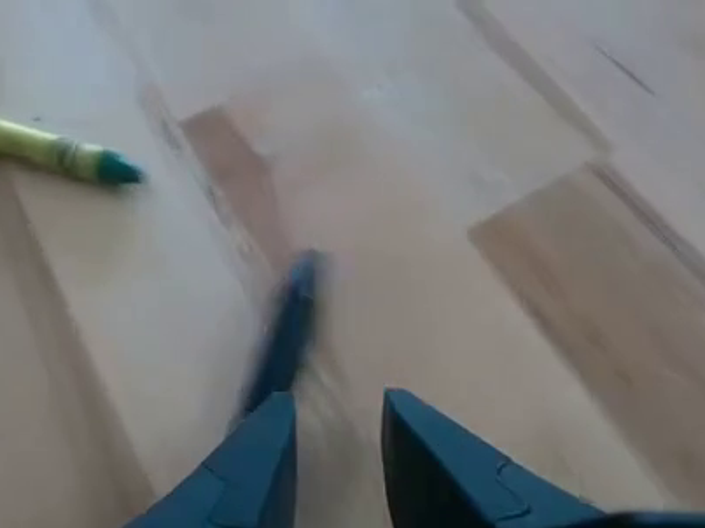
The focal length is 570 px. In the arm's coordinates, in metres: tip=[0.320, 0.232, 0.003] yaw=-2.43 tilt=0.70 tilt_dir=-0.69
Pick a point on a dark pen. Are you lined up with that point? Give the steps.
Dark pen: pixel (286, 333)
Spot straight below the gripper: (341, 423)
Offset right in the picture ~ -0.011 m
Offset up in the picture ~ 0.019 m
Picture right, in the arm's axes = (cos(yaw), sin(yaw)) = (cos(-2.43), sin(-2.43)) = (-0.757, -0.653)
Picture up, in the arm's axes = (-sin(yaw), cos(yaw)) = (0.653, -0.757)
Move = offset right * picture right + offset up * picture up = -0.011 * (-0.757, -0.653) + 0.019 * (0.653, -0.757) = (0.021, -0.007) m
Target = tip + move = (0.320, 0.232) + (0.021, -0.007) = (0.341, 0.225) m
Distance to move = sqrt(0.021**2 + (-0.007)**2) = 0.022 m
Lined up (within 0.02 m)? 0.022 >= 0.02, so no
